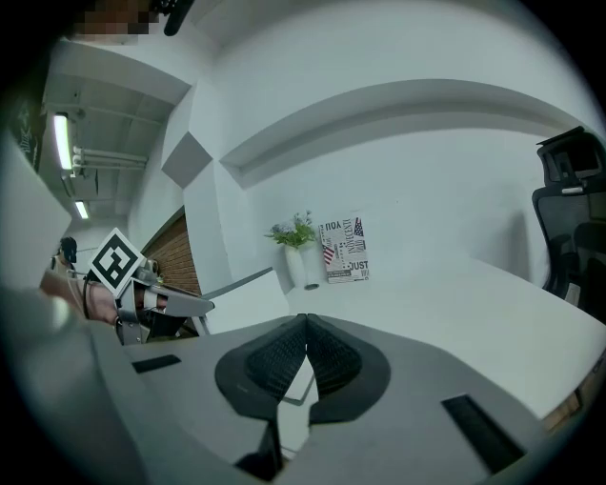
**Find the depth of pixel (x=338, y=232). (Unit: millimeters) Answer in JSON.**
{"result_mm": 561}

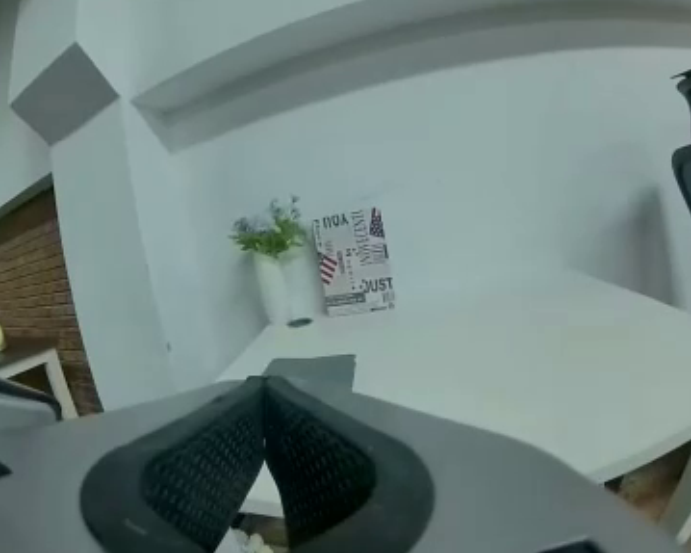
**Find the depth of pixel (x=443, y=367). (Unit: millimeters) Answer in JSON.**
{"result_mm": 450}

